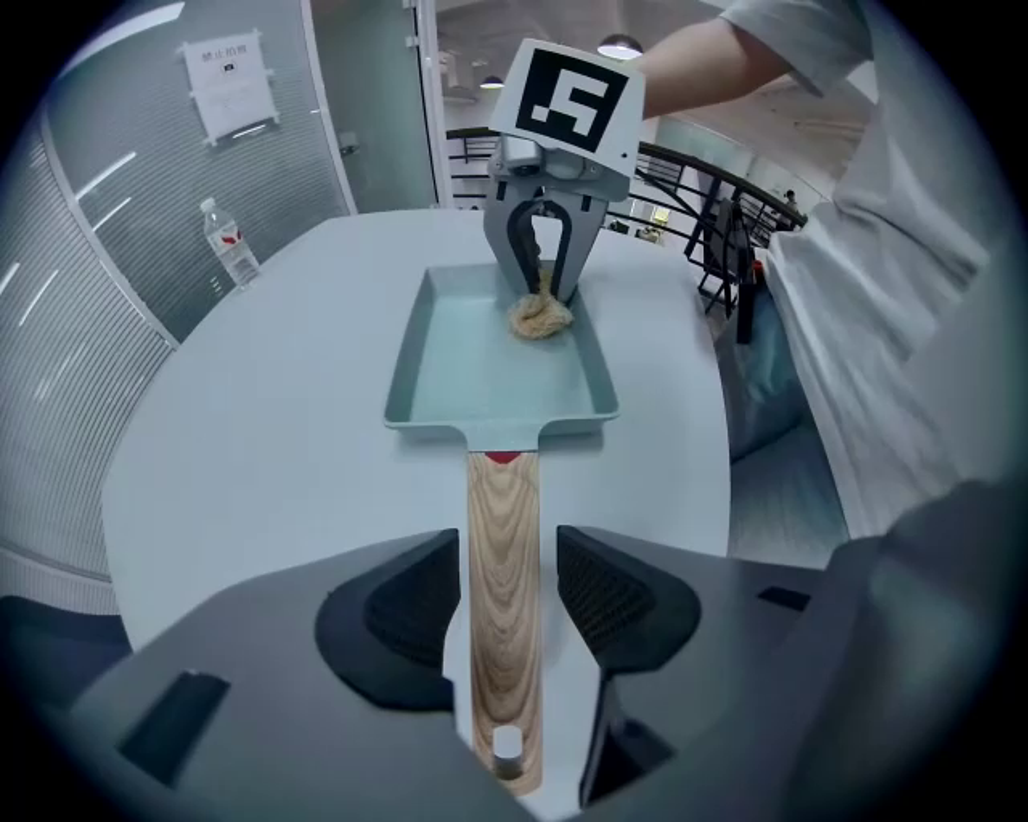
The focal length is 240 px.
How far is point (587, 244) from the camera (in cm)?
16.7
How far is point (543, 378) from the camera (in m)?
0.201
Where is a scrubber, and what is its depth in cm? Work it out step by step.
Pixel: (540, 317)
Opposite edges: (509, 322), (556, 298)
Span in the image = √((556 - 509)² + (322 - 298)²) = 53 px
Real span ≈ 4.7 cm
Distance = focal length · real span / span in the image = 240 · 4.7 / 53 = 21.3 cm
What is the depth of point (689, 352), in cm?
23.0
